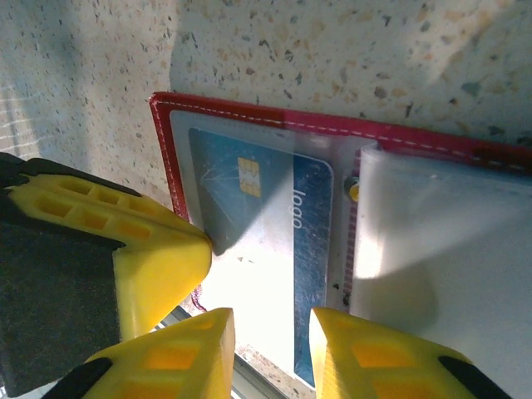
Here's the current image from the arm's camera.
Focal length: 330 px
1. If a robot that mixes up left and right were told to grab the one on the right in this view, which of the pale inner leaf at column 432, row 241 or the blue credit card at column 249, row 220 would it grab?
The blue credit card.
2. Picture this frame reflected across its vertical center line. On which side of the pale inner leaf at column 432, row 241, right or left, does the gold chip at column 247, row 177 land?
Right.
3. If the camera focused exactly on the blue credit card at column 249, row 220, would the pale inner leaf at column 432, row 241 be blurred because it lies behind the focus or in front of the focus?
In front of the focus.
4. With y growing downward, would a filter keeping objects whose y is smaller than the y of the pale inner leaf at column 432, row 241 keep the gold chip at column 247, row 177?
Yes.
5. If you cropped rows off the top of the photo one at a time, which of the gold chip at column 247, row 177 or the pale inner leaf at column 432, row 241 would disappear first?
The gold chip.
